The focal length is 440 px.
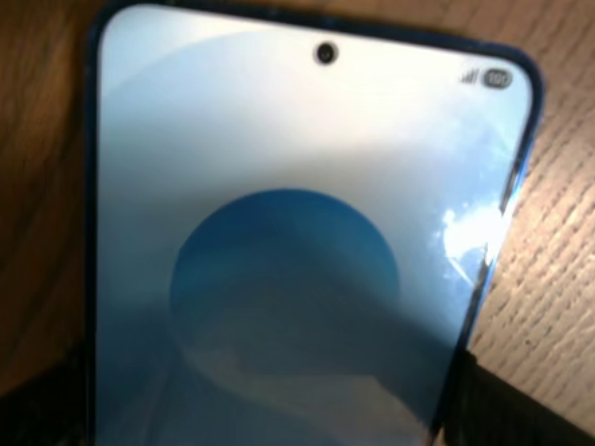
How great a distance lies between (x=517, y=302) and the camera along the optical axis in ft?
0.323

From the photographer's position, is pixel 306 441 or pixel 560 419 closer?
pixel 560 419

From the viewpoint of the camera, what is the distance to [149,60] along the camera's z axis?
7.3 centimetres

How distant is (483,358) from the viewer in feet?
0.334

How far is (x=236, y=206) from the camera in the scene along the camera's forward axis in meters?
0.080

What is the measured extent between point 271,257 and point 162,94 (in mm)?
35

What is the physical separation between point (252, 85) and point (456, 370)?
72 millimetres

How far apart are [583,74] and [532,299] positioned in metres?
0.047

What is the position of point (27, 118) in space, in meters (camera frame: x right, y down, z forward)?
(-0.049, -0.019, 0.076)

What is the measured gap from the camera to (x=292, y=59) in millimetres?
75

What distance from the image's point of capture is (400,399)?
0.313 ft

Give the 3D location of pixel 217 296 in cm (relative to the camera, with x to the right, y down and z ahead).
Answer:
(-1.6, 1.4, 8.4)

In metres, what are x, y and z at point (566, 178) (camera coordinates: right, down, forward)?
(0.054, -0.009, 0.091)

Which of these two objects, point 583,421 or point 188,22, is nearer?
point 188,22

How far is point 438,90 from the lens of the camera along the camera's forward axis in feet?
0.262

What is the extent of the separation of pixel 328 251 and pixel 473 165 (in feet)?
0.103

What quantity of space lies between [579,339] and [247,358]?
0.076m

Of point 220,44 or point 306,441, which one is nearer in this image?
point 220,44

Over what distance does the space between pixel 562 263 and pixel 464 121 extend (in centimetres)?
4.1

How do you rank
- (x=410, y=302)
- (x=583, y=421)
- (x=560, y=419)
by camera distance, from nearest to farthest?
(x=560, y=419)
(x=410, y=302)
(x=583, y=421)

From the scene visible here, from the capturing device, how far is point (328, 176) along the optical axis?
8.1 centimetres

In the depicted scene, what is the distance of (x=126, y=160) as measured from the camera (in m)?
0.076

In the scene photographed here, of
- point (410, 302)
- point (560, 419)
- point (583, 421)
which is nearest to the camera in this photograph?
point (560, 419)
